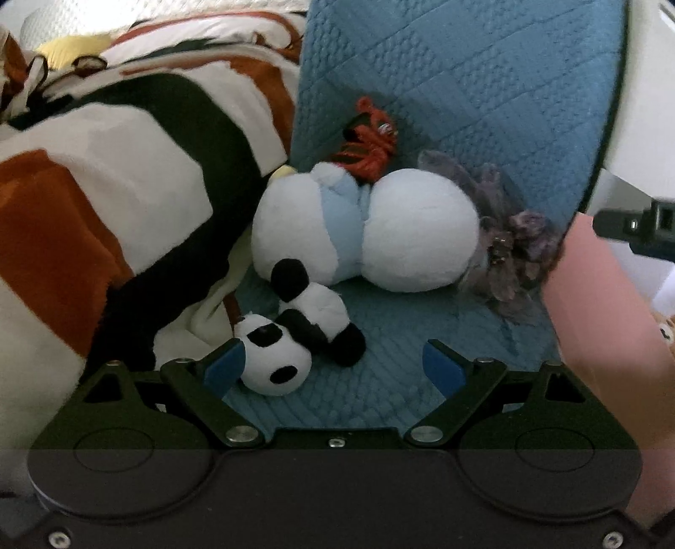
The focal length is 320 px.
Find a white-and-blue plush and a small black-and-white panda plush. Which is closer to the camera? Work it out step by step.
White-and-blue plush: pixel (406, 233), depth ≈ 27.4 cm
Small black-and-white panda plush: pixel (312, 311), depth ≈ 24.7 cm
Comparison: 24.7 < 27.4
Answer: small black-and-white panda plush
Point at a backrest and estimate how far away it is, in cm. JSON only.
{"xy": [511, 84], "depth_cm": 26.3}
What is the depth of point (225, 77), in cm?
33.0
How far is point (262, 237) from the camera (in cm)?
27.2
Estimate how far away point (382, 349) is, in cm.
27.3
